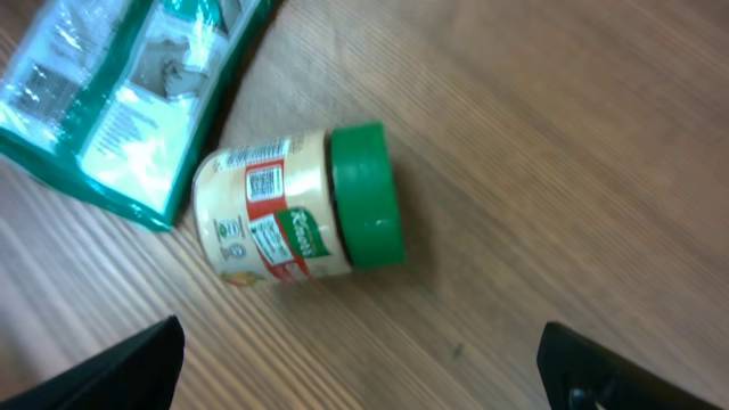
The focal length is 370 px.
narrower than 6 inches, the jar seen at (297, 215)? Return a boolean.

true

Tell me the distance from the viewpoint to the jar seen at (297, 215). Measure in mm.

148

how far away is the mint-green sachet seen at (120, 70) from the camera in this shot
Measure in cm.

21.8

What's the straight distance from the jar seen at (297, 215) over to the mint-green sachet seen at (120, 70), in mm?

162

